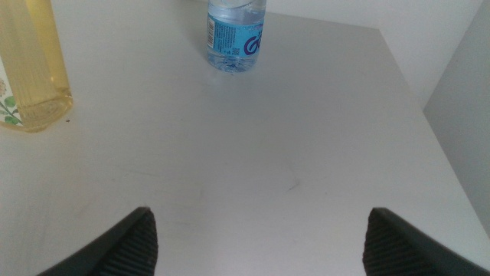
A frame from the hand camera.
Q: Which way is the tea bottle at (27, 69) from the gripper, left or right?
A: Left
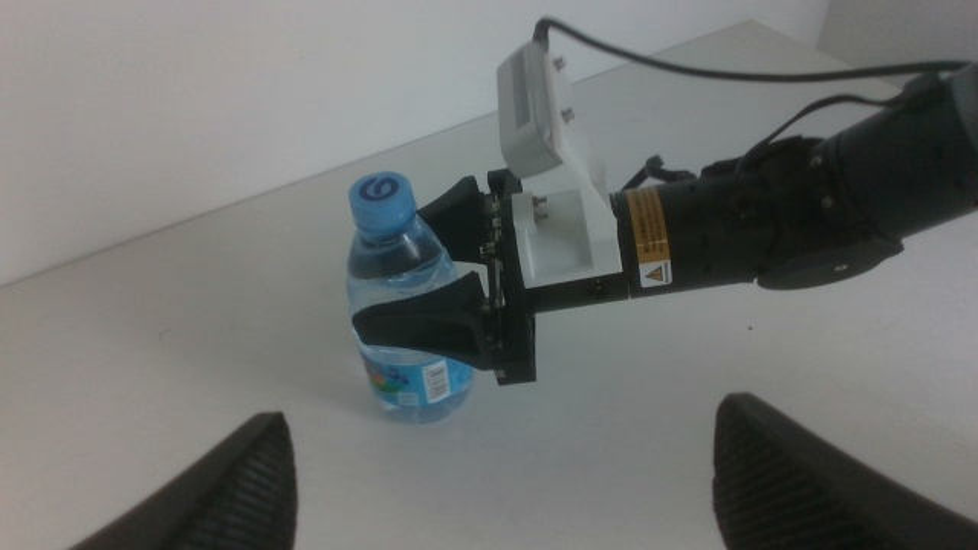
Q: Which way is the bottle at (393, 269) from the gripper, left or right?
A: Left
